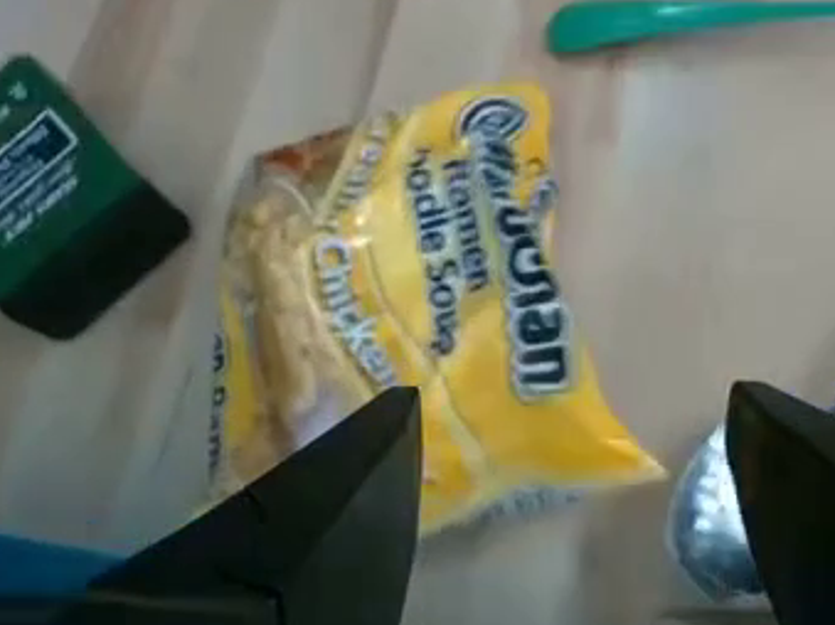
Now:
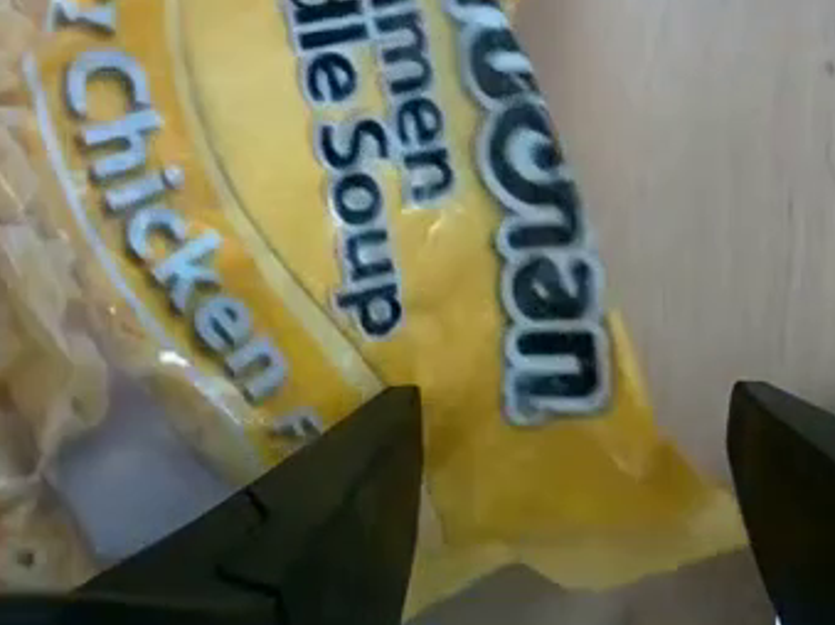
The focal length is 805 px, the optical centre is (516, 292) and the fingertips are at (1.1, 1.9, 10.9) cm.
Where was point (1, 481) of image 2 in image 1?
[266, 452]
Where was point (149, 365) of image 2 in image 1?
[336, 375]
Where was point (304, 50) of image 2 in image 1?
[421, 230]
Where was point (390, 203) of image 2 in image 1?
[459, 296]
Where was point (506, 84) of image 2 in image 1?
[515, 230]
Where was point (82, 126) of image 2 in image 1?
[319, 272]
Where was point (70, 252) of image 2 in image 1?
[305, 325]
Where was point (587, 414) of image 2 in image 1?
[561, 391]
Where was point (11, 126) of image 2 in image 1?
[290, 273]
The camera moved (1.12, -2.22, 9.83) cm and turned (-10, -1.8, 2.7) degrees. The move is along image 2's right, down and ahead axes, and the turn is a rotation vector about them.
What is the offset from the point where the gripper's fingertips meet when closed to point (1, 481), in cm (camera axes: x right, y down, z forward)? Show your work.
Same point in image 1: (266, 452)
Lens distortion: small
With the camera's turn undone = (266, 452) rotated by (10, 1.8, -2.7) degrees = (303, 319)
Disparity in x = 303 - 1 = 302 px
Pixels from centre = 303 - 516 = -213 px
Depth = (focal length * move right - pixels from centre * move ahead) / disparity = (805 * 1.12 - (-213) * 9.83) / 302 = (901.6 - (-2093.79)) / 302 = 2995.39 / 302 = 9.9 cm
Right of the camera = (x - centre x) * depth / focal length = (1 - 516) * 9.9 / 805 = -6.3 cm
Down from the camera = (y - centre y) * depth / focal length = (481 - 292) * 9.9 / 805 = 2.3 cm
From the fingertips = (right, down, depth) - fingertips = (-6.3, 2.3, 9.9) - (1.1, 1.9, 10.9) = (-7.4, 0.4, -1.0) cm
Between the fingers? no
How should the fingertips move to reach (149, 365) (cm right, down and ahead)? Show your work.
Same point in image 1: (336, 375)
Lens distortion: small
With the camera's turn undone = (336, 375) rotated by (10, 1.8, -2.7) degrees = (364, 242)
Disparity in x = 364 - 149 = 215 px
Pixels from centre = 364 - 516 = -152 px
Depth = (focal length * move right - pixels from centre * move ahead) / disparity = (805 * 1.12 - (-152) * 9.83) / 215 = (901.6 - (-1494.16)) / 215 = 2395.76 / 215 = 11.1 cm
Right of the camera = (x - centre x) * depth / focal length = (149 - 516) * 11.1 / 805 = -5.1 cm
Down from the camera = (y - centre y) * depth / focal length = (365 - 292) * 11.1 / 805 = 1.0 cm
From the fingertips = (right, down, depth) - fingertips = (-5.1, 1.0, 11.1) - (1.1, 1.9, 10.9) = (-6.2, -0.9, 0.2) cm
Between the fingers? no
